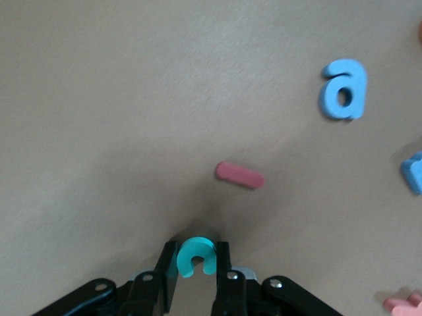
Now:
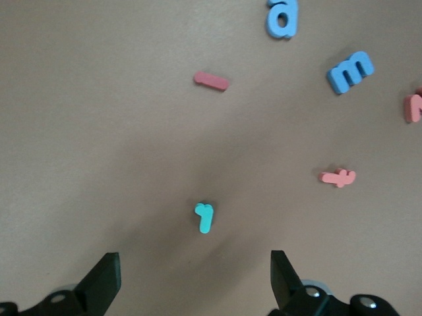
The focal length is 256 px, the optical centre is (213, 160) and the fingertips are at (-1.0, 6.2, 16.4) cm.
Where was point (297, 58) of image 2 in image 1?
[361, 145]
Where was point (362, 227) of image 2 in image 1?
out of view
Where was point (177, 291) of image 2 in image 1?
out of view
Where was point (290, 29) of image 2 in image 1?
[355, 109]
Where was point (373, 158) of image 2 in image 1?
out of view
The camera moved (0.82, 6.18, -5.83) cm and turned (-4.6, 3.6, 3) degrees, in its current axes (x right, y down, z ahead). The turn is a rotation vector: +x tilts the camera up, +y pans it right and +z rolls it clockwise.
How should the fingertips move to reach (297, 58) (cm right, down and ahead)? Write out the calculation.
Same point in image 1: (361, 145)
Lens distortion: small
With the camera's turn undone = (361, 145) rotated by (4.6, -3.6, -3) degrees = (340, 118)
Shift in y = 118 - 58 = 60 px
Pixels from centre = 118 - 160 = -42 px
Depth = (focal length × move down - pixels from centre × move ahead) / shift = (256 × 6.18 - (-42) × (-5.83)) / 60 = (1582.08 - 244.86) / 60 = 1337.22 / 60 = 22.3 cm
Right of the camera = (x - centre x) × depth / focal length = (297 - 213) × 22.3 / 256 = 7.3 cm
Down from the camera = (y - centre y) × depth / focal length = (58 - 160) × 22.3 / 256 = -8.9 cm
From the fingertips = (right, down, depth) - fingertips = (7.3, -8.9, 22.3) - (-1.0, 6.2, 16.4) = (8.3, -15.1, 5.9) cm
Between the fingers? no
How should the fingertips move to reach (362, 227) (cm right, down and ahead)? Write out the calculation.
Same point in image 1: out of view, so can't triangulate
Depth ≈ 26.2 cm
Right of the camera ≈ 15.4 cm
Down from the camera ≈ 6.9 cm
From the fingertips = (right, down, depth) - fingertips = (15.4, 6.9, 26.2) - (-1.0, 6.2, 16.4) = (16.4, 0.7, 9.8) cm
Between the fingers? no
